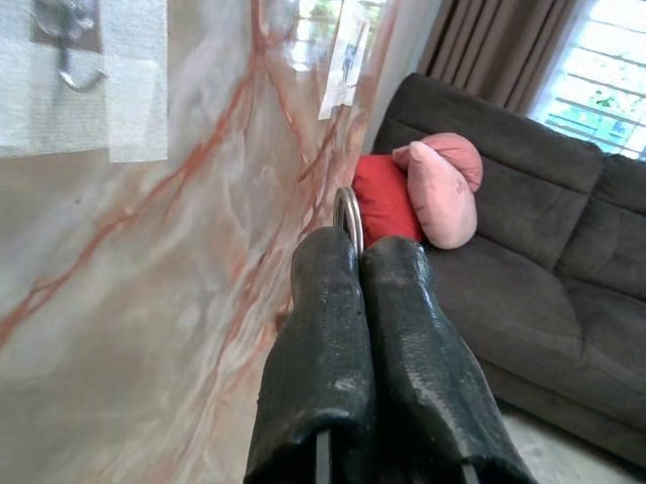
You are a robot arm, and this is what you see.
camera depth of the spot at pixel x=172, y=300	10.1 inches
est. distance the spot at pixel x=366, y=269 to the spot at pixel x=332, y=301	0.7 inches
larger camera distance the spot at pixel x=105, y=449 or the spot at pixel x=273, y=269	the spot at pixel x=273, y=269
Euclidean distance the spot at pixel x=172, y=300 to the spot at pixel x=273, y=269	6.8 inches
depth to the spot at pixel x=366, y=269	3.2 inches
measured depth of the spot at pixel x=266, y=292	17.0 inches
